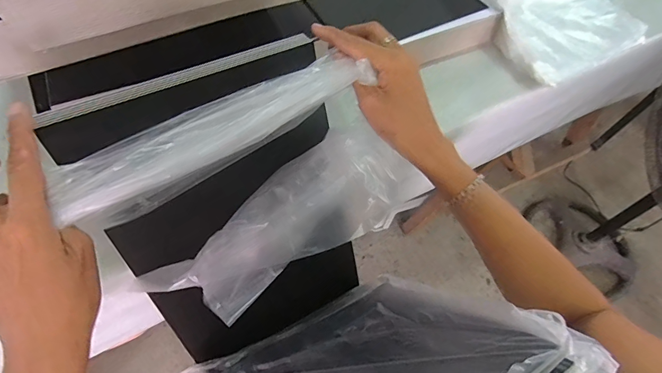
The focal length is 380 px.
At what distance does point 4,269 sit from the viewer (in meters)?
0.236

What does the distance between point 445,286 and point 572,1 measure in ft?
2.803

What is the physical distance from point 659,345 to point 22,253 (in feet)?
1.475

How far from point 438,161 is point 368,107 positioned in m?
0.081

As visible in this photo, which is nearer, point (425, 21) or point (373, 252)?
point (425, 21)

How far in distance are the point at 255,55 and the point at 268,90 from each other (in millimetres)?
73

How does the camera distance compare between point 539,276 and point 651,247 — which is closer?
point 539,276

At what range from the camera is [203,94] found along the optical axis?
0.495 m

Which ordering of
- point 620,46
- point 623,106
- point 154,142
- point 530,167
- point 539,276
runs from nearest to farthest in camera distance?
point 154,142
point 539,276
point 620,46
point 530,167
point 623,106

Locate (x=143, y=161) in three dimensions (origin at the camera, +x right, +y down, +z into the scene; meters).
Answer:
(-0.139, -0.019, 0.279)

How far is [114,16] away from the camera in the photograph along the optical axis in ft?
1.094

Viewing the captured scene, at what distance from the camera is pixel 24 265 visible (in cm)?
23.8

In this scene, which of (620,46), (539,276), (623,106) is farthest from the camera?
(623,106)

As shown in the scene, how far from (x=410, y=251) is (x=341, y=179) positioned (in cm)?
95.4

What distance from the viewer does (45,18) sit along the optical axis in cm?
31.2

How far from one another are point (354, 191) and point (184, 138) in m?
0.168

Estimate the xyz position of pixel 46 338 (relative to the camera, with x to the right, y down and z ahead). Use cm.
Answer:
(-17.7, 9.5, 23.5)

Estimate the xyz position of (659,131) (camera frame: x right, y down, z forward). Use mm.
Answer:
(705, -119, 808)

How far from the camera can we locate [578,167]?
141.5 centimetres

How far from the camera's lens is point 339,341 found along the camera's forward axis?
0.375 metres

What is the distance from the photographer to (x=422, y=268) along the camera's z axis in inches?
49.18

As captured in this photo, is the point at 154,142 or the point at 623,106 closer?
the point at 154,142

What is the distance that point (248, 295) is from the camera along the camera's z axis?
391mm
